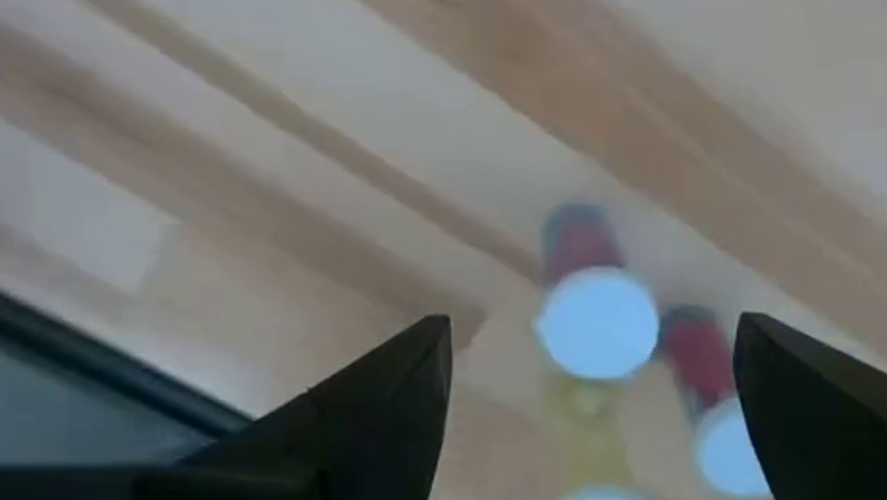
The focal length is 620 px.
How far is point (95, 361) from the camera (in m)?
0.196
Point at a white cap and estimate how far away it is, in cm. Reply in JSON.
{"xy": [596, 325], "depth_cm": 14.2}
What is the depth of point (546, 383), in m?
0.207
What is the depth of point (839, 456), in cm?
7.5
